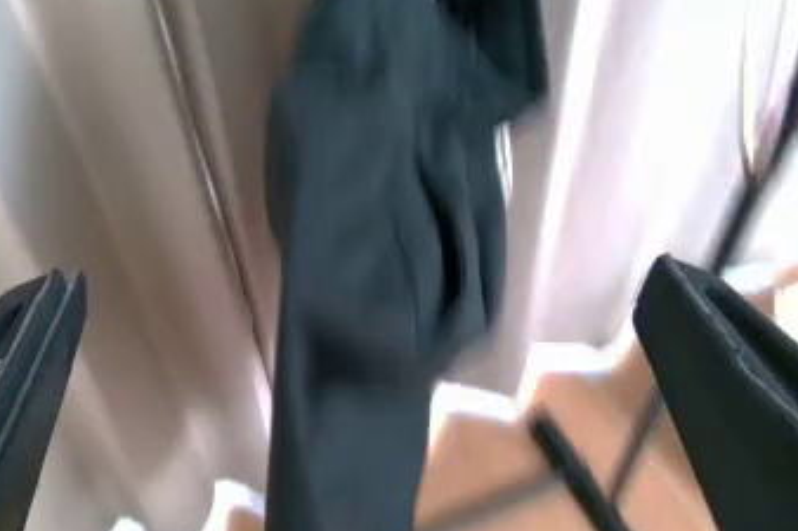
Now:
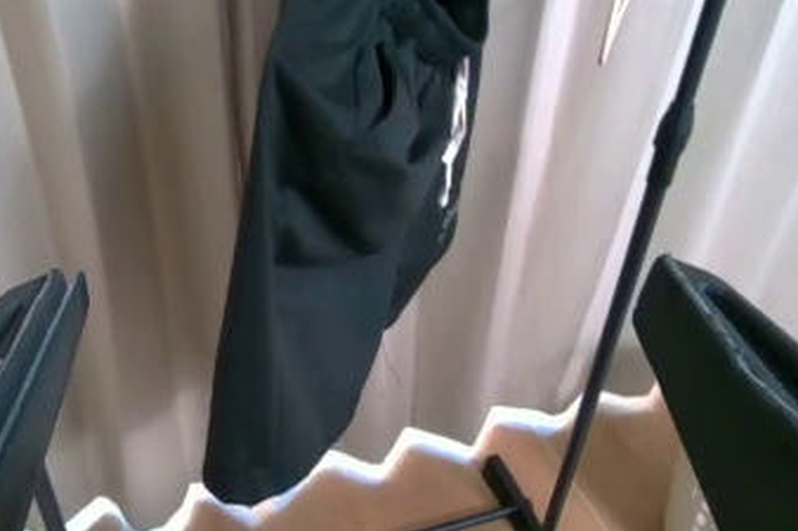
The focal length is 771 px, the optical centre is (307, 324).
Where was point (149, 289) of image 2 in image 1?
[131, 332]
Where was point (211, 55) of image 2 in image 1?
[153, 70]
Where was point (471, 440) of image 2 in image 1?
[513, 393]
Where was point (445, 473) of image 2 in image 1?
[490, 437]
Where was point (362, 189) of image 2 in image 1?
[388, 349]
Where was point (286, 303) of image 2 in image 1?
[303, 492]
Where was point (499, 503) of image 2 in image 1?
[550, 467]
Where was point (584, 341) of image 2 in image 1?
[635, 279]
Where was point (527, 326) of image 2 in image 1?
[571, 278]
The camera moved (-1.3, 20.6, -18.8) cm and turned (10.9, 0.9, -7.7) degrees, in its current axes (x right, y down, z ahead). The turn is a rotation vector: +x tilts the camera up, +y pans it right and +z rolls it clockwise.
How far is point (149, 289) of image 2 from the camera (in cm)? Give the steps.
In image 1: (131, 332)
Lens distortion: small
With the camera's turn undone = (131, 332) rotated by (-10.9, -0.9, 7.7) degrees = (106, 455)
Disparity in y = 455 - 289 = 166 px
Pixels from centre = 455 - 324 = 131 px
Depth = (focal length * move down - pixels from centre * move ahead) / disparity = (771 * 20.6 - 131 * (-18.8)) / 166 = (15882.6 - (-2462.8)) / 166 = 18345.4 / 166 = 110.5 cm
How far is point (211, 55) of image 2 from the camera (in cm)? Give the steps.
In image 1: (153, 70)
Lens distortion: small
With the camera's turn undone = (153, 70) rotated by (-10.9, -0.9, 7.7) degrees = (172, 206)
Disparity in y = 206 - 55 = 151 px
Pixels from centre = 206 - 324 = -118 px
Depth = (focal length * move down - pixels from centre * move ahead) / disparity = (771 * 20.6 - (-118) * (-18.8)) / 151 = (15882.6 - 2218.4) / 151 = 13664.2 / 151 = 90.5 cm
